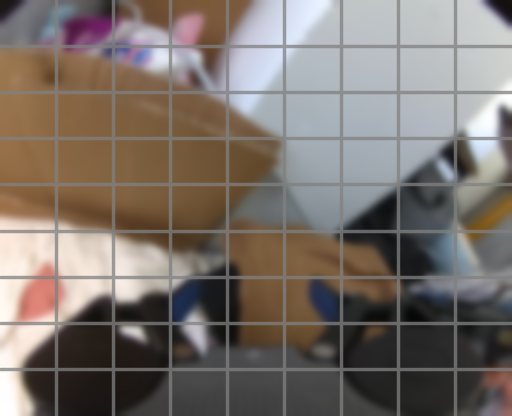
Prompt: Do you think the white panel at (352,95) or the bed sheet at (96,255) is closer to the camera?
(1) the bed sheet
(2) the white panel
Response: 2

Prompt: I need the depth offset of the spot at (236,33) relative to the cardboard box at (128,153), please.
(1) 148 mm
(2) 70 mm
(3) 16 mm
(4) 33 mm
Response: 1

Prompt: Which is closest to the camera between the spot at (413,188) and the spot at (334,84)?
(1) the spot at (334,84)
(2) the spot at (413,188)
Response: 1

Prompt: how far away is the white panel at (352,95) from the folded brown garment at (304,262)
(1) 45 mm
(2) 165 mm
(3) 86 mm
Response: 2

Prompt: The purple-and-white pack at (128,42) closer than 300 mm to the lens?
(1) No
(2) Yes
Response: 2

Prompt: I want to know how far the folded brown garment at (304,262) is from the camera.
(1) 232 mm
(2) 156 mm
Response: 1

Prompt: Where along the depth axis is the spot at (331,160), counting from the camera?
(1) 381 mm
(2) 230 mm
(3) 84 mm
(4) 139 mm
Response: 2

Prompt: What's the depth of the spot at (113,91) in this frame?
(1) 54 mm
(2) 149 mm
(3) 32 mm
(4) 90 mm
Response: 2

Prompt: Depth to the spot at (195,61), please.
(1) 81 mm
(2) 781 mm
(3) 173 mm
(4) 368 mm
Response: 3

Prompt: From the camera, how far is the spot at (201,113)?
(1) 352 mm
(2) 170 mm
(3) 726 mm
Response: 2

